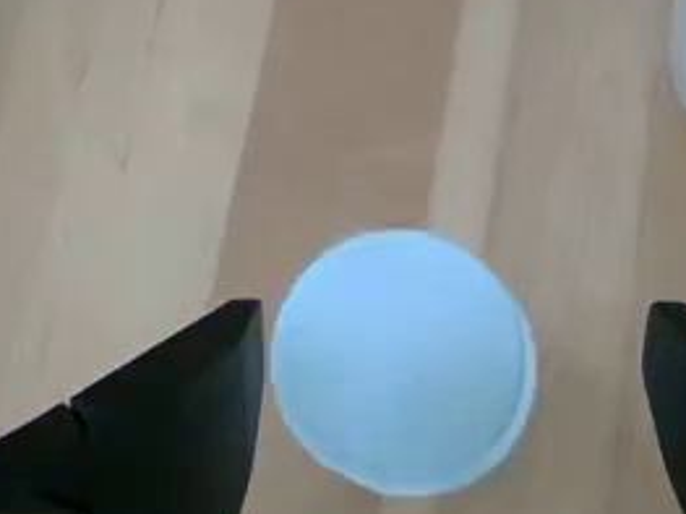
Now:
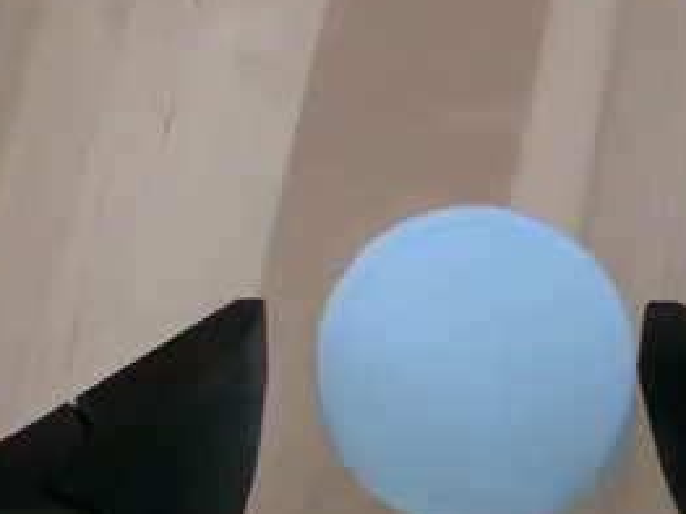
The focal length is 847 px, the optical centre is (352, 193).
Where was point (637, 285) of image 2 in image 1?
[534, 296]
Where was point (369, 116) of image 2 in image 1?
[301, 153]
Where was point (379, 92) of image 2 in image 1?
[310, 133]
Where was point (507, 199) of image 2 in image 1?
[425, 224]
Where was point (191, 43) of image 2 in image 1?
[144, 92]
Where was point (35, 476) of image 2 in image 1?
on the gripper
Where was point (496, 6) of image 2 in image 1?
[410, 56]
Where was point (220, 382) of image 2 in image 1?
on the gripper
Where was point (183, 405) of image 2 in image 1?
on the gripper
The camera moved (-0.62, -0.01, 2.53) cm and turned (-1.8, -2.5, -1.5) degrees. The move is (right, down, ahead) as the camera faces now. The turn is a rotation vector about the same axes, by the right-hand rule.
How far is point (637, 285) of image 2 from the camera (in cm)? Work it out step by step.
In image 1: (534, 296)
Lens distortion: small
With the camera's turn undone = (534, 296) rotated by (1.8, 2.5, 1.5) degrees = (570, 275)
Shift in x = 570 - 637 = -67 px
Pixels from centre = 570 - 352 = 218 px
Depth = (focal length * move right - pixels from centre * move ahead) / shift = (847 * (-0.62) - 218 * 2.53) / (-67) = (-525.14 - 551.54) / (-67) = -1076.68 / (-67) = 16.1 cm
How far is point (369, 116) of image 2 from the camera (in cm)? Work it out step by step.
In image 1: (301, 153)
Lens distortion: small
With the camera's turn undone = (301, 153) rotated by (1.8, 2.5, 1.5) degrees = (339, 126)
Shift in x = 339 - 369 = -30 px
Pixels from centre = 339 - 352 = -13 px
Depth = (focal length * move right - pixels from centre * move ahead) / shift = (847 * (-0.62) - (-13) * 2.53) / (-30) = (-525.14 - (-32.89)) / (-30) = -492.25 / (-30) = 16.4 cm
